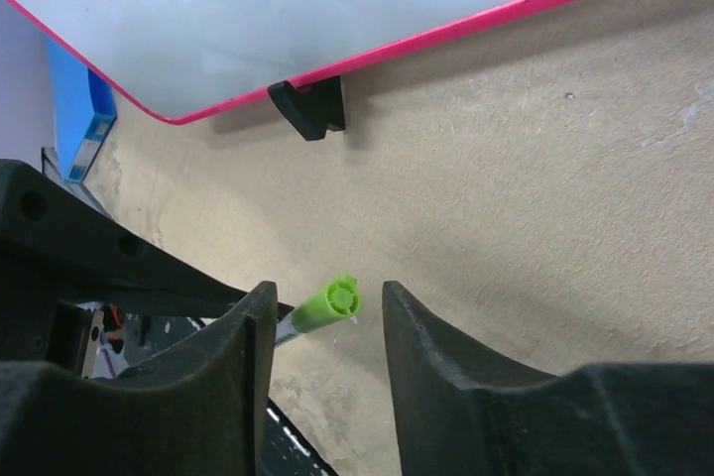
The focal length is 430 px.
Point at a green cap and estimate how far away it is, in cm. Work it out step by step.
Position in the image: (333, 304)
Edges: (320, 290), (332, 323)
Apparent size = √((332 − 320)² + (323 − 290)²) = 35 px
Physical size ≈ 1.1 cm
Depth = focal length × physical size / apparent size = 430 × 1.1 / 35 = 13.5 cm
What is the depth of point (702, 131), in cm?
12.1
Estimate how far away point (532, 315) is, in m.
0.16
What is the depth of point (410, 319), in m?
0.10
